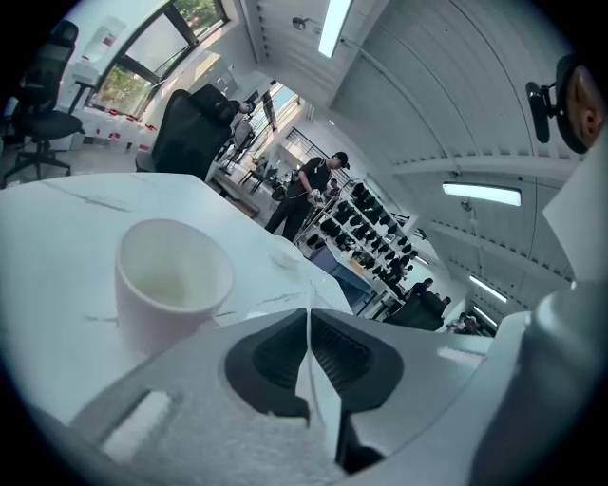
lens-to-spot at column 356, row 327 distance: 0.08 m
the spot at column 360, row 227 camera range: 2.62 m
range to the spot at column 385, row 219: 2.61 m
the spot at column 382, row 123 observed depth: 1.99 m
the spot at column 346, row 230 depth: 2.60 m
